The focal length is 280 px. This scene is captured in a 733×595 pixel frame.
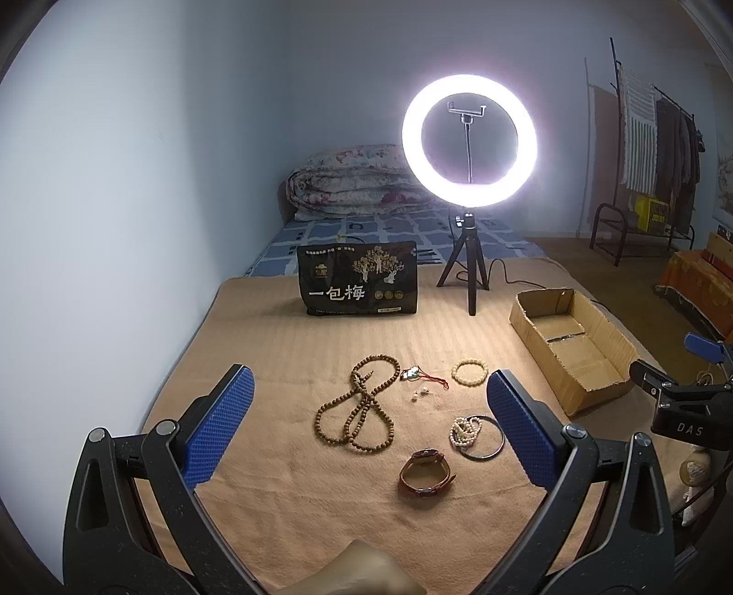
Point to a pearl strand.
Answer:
[465, 430]

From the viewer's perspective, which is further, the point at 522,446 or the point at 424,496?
the point at 424,496

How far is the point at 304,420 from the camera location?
0.360 metres

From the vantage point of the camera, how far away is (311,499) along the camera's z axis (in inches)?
10.10

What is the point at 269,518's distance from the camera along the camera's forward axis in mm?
228

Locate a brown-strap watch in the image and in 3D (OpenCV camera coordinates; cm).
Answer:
(425, 472), at (6.9, 22.0, 28.2)

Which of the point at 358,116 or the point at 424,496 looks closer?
the point at 424,496

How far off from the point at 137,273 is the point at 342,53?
1.668m

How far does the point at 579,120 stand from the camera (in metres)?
1.396

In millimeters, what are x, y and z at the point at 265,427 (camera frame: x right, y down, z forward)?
(-146, 197, 348)

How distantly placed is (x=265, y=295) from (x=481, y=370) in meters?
0.515

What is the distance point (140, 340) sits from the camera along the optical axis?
37.3cm

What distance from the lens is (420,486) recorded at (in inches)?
10.45

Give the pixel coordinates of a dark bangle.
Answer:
(486,446)

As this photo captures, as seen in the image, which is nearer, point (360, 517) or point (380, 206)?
point (360, 517)

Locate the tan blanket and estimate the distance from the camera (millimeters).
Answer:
[284,348], 500 millimeters

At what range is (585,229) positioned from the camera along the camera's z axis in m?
1.836

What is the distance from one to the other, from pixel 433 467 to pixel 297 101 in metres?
1.825

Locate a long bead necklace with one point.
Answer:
(362,408)

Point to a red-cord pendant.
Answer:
(419, 375)

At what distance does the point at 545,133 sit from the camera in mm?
1492

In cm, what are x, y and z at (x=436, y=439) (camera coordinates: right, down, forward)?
(9.0, 19.5, 32.2)

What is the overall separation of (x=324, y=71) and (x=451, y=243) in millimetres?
1326
